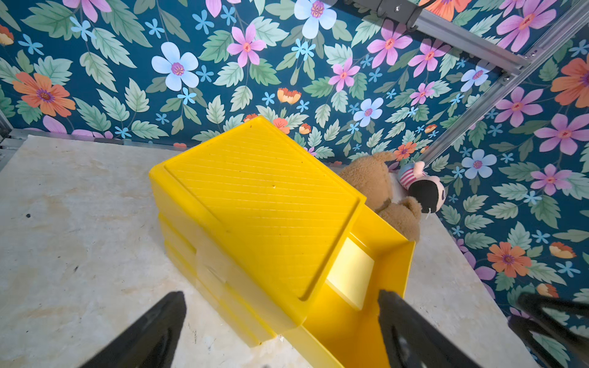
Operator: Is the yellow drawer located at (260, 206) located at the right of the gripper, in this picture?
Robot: no
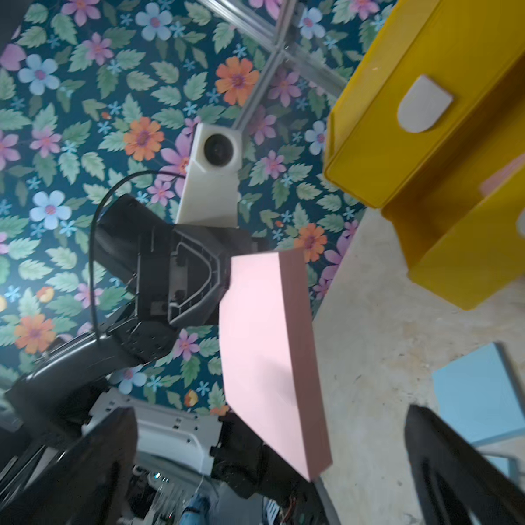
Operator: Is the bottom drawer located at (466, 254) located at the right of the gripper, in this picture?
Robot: yes
